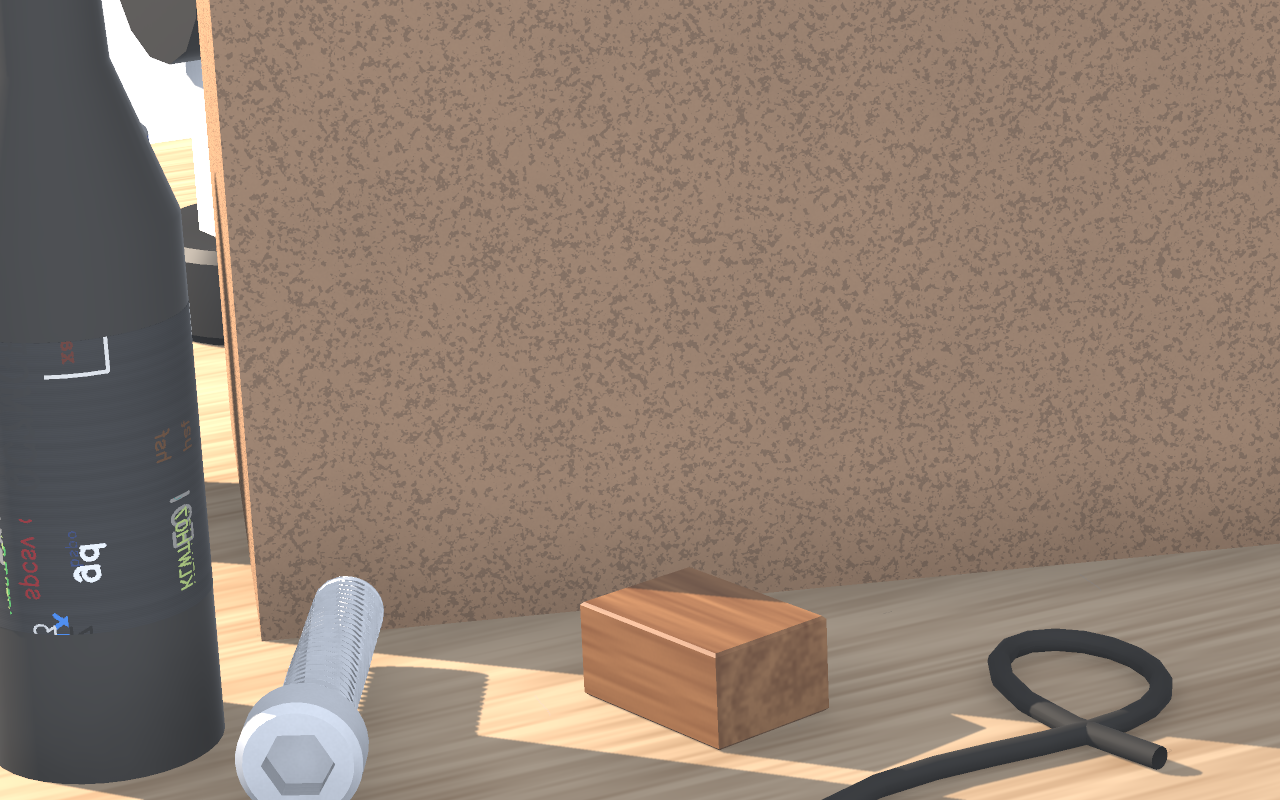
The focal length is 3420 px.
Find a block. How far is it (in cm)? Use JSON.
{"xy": [705, 657], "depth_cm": 85.1}
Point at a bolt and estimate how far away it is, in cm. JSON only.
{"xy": [316, 704], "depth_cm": 81.8}
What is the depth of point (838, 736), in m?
0.862
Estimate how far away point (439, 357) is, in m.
0.927
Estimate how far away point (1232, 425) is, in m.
0.969
